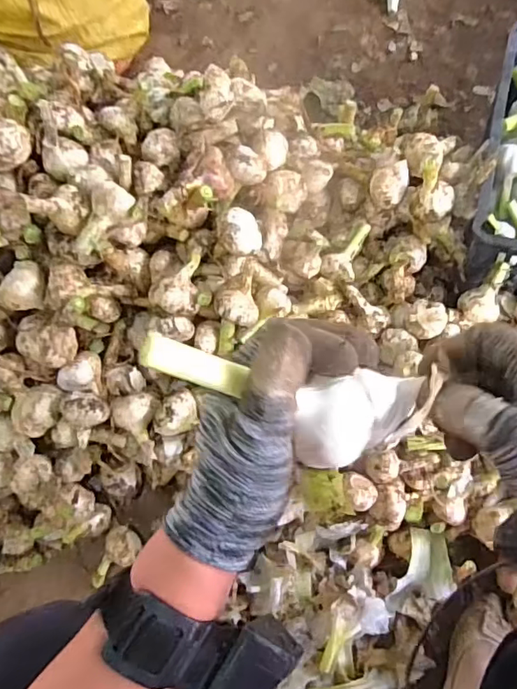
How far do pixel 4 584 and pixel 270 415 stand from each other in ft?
2.26

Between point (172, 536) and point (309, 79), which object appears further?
point (309, 79)

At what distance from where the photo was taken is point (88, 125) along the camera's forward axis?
683mm

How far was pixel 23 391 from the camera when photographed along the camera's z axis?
2.130 ft

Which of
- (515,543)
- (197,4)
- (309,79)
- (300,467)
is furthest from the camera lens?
(197,4)

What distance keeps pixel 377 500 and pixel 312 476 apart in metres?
0.09

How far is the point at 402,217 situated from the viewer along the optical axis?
0.74 metres

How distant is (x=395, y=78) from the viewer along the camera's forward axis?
1087 millimetres

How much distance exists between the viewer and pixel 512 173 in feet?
2.39

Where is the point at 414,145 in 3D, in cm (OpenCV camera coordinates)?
(21.9, -26.0, 72.1)

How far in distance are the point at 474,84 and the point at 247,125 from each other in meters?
0.65

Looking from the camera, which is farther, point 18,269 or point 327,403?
point 18,269

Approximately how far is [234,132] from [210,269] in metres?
0.17

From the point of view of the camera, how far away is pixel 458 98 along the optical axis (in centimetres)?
105.4

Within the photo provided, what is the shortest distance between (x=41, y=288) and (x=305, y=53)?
777 mm

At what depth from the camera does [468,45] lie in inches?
43.77

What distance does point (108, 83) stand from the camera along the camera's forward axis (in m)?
0.80

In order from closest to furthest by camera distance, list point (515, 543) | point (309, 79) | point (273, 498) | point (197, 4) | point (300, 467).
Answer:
1. point (273, 498)
2. point (515, 543)
3. point (300, 467)
4. point (309, 79)
5. point (197, 4)

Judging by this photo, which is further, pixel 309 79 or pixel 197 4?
pixel 197 4

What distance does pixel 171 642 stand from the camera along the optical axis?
229 mm

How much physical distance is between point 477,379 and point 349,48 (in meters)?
1.05

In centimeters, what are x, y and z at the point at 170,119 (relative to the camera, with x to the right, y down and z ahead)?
(-10.1, -26.6, 69.2)

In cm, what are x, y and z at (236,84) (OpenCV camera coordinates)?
(-1.8, -29.5, 65.8)
